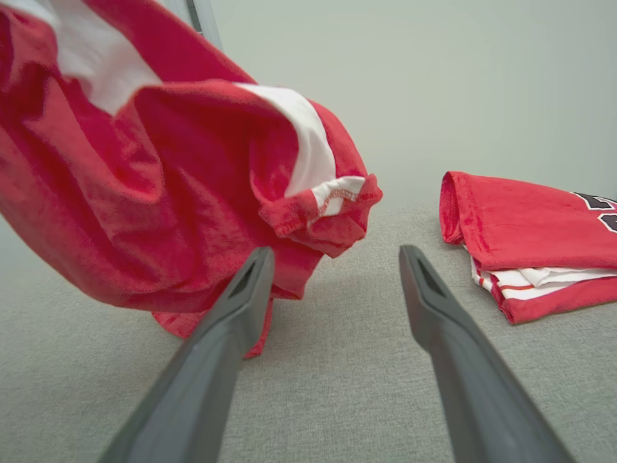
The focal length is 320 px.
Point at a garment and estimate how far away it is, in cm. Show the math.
Position in the image: (157, 164)
Edge pixels: (57, 270), (202, 38)
Span in the image = sqrt((202 - 57)**2 + (270 - 38)**2) = 274 px
Real span ~ 14.6 cm
Depth = focal length * real span / span in the image = 320 * 14.6 / 274 = 17.1 cm
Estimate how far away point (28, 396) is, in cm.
26.3
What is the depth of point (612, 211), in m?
0.328
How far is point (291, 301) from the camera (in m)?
0.313
